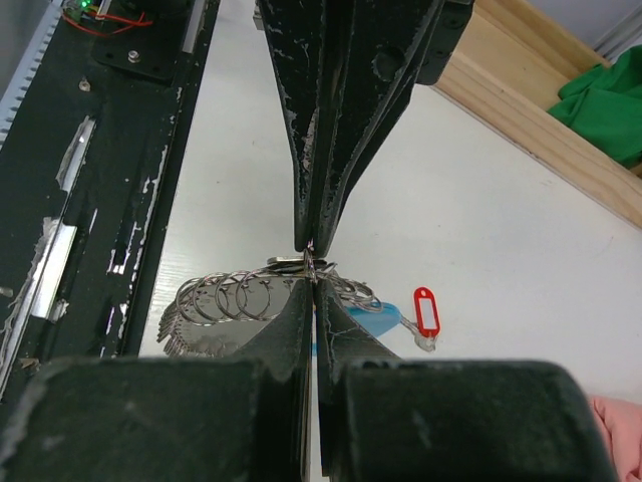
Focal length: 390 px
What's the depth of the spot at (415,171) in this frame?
17.3 inches
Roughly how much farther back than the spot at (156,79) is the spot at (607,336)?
3.4 inches
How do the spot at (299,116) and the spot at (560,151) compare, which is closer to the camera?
the spot at (299,116)
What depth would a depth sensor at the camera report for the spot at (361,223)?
15.2 inches
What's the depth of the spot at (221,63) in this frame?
15.9 inches
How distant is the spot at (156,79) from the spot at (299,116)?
12.0 inches
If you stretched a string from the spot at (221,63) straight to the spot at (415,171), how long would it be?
9.3 inches
